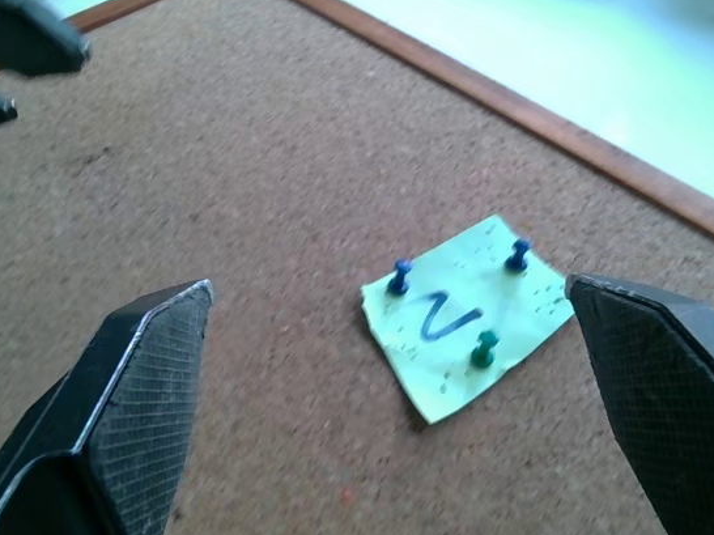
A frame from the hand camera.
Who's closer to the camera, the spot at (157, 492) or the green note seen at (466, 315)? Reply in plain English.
Of the green note seen at (466, 315) and the spot at (157, 492), the one nearer the lens is the spot at (157, 492).
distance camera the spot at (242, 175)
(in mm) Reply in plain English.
The z-distance from the camera to the spot at (242, 175) is 222 mm.
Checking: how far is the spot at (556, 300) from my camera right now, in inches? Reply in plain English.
Measured from the camera, the spot at (556, 300) is 7.3 in away.
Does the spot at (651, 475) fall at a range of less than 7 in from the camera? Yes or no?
Yes.
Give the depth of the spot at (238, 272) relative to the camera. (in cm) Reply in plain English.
The camera sees the spot at (238, 272) at a depth of 19.3 cm.
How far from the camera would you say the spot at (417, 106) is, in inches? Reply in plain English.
Measured from the camera, the spot at (417, 106) is 9.8 in away.
